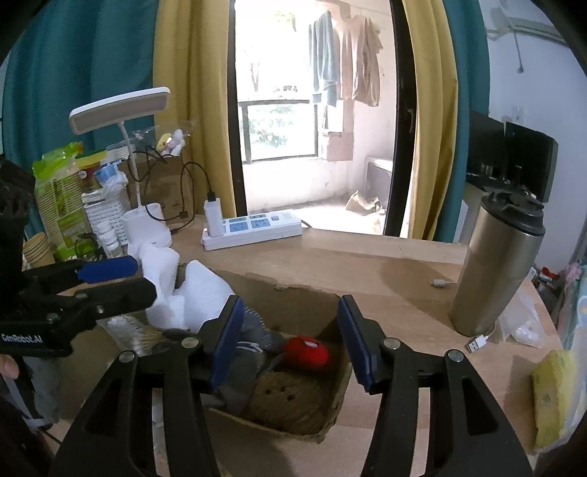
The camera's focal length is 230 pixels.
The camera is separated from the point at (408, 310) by twenty-five centimetres.
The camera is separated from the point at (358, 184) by two hundred fifty-three centimetres.
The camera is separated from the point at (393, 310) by twenty-six centimetres.
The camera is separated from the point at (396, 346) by seven centimetres.
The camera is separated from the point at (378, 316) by twenty-five centimetres.
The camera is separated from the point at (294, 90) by one hundred eighty-four centimetres.
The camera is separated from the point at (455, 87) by fifty-five centimetres.
